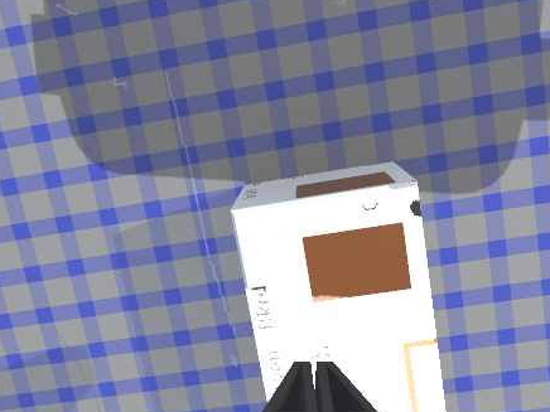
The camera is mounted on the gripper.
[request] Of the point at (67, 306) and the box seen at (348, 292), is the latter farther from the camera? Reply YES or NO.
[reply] NO
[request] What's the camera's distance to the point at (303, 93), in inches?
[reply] 6.0 inches
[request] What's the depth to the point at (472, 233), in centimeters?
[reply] 15.9 centimeters
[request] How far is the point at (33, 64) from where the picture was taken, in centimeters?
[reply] 15.4 centimeters
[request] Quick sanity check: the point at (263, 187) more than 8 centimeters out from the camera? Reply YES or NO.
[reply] YES
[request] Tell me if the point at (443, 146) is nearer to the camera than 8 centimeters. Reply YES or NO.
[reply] NO
